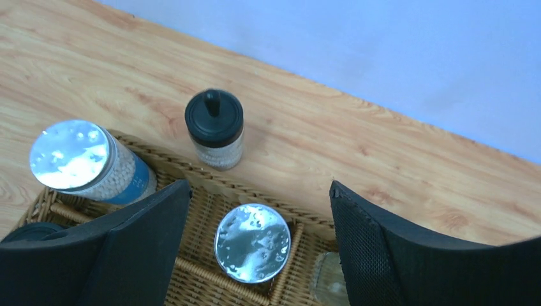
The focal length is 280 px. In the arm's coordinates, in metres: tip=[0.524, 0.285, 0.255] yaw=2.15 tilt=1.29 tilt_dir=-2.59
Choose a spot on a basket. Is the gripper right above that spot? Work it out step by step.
Basket: at (201, 286)
Spot straight below the gripper: (251, 212)
Offset right in the picture ≈ -0.051 m
Offset up in the picture ≈ -0.058 m
Picture right, in the arm's axes = (cos(yaw), sin(yaw)) = (cos(2.15), sin(2.15)) = (-0.547, 0.837)
Picture up, in the arm's axes = (-sin(yaw), cos(yaw)) = (-0.837, -0.547)
Move = offset right × picture right + offset up × picture up = -0.051 × (-0.547, 0.837) + (-0.058) × (-0.837, -0.547) = (0.076, -0.011) m
Goal = tip + move = (0.524, 0.285) + (0.076, -0.011) = (0.600, 0.274) m
Length of the move = √(0.076² + (-0.011)²) = 0.077 m
Lined up (within 0.02 m)? 0.077 ≥ 0.02, so no
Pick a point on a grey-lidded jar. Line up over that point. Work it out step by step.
Grey-lidded jar: at (83, 164)
Spot straight below the gripper: (251, 212)
Offset right in the picture ≈ -0.130 m
Offset up in the picture ≈ 0.033 m
Picture right, in the arm's axes = (cos(yaw), sin(yaw)) = (cos(2.15), sin(2.15)) = (-0.547, 0.837)
Picture up, in the arm's axes = (-sin(yaw), cos(yaw)) = (-0.837, -0.547)
Move = offset right × picture right + offset up × picture up = -0.130 × (-0.547, 0.837) + 0.033 × (-0.837, -0.547) = (0.043, -0.127) m
Goal = tip + move = (0.524, 0.285) + (0.043, -0.127) = (0.567, 0.158) m
Length of the move = √(0.043² + (-0.127)²) = 0.134 m
Lined up before the move (within 0.02 m)? 0.134 ≥ 0.02, so no
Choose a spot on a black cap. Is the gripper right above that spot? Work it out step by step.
Black cap: at (213, 114)
Spot straight below the gripper: (251, 212)
Offset right in the picture ≈ -0.041 m
Offset up in the picture ≈ 0.106 m
Picture right, in the arm's axes = (cos(yaw), sin(yaw)) = (cos(2.15), sin(2.15)) = (-0.547, 0.837)
Picture up, in the arm's axes = (-sin(yaw), cos(yaw)) = (-0.837, -0.547)
Move = offset right × picture right + offset up × picture up = -0.041 × (-0.547, 0.837) + 0.106 × (-0.837, -0.547) = (-0.066, -0.092) m
Goal = tip + move = (0.524, 0.285) + (-0.066, -0.092) = (0.458, 0.193) m
Length of the move = √((-0.066)² + (-0.092)²) = 0.113 m
Lined up (within 0.02 m)? 0.113 ≥ 0.02, so no
